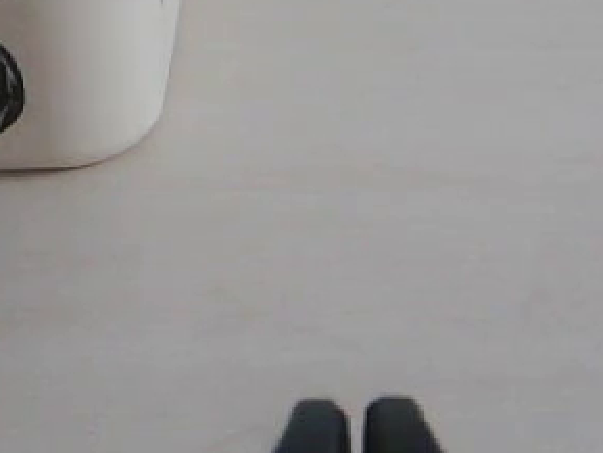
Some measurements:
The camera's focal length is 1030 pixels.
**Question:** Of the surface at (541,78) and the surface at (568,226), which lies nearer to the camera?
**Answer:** The surface at (568,226)

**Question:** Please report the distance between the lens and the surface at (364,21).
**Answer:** 608 millimeters

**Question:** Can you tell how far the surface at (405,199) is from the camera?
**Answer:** 459 millimeters

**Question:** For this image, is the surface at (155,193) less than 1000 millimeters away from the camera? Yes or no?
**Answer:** Yes

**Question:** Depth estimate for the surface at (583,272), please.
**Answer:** 413 millimeters

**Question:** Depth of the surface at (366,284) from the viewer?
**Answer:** 412 millimeters

